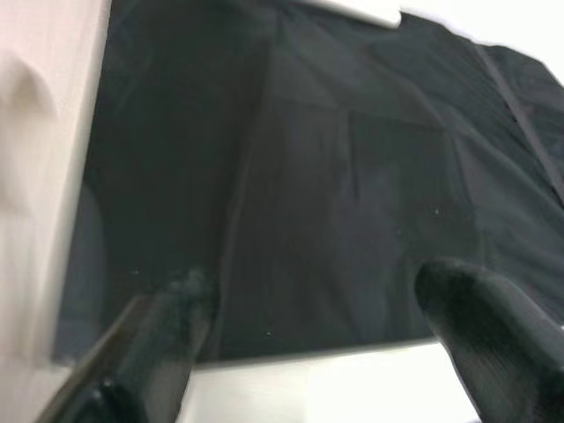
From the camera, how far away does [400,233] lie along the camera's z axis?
0.26 metres

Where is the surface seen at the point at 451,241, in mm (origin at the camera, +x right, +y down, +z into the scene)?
(126, 24, 273)

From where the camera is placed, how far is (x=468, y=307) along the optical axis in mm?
79

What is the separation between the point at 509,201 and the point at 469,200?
0.144 feet

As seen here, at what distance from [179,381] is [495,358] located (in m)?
0.07

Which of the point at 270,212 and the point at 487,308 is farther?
the point at 270,212

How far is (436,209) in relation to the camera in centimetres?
28.3

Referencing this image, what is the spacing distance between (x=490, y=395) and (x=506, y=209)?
0.28m

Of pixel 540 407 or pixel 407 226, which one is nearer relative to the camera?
pixel 540 407

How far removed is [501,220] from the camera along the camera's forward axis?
299 millimetres

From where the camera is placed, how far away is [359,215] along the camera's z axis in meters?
0.25

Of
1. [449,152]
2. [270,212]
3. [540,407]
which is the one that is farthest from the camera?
[449,152]

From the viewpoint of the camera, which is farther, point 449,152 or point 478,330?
point 449,152

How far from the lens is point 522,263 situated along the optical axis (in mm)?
283

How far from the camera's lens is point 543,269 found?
28.5 centimetres

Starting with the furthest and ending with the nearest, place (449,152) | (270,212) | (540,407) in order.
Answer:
(449,152) > (270,212) > (540,407)

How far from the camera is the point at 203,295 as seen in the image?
91mm

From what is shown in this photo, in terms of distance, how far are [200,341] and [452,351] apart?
0.06 metres

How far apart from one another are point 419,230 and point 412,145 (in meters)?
0.08

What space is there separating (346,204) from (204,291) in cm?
17.4

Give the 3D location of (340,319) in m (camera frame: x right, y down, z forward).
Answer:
(0.033, 0.065, 0.217)

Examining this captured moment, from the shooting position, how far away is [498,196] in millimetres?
309

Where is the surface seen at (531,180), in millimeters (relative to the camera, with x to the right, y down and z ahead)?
(224, -28, 326)
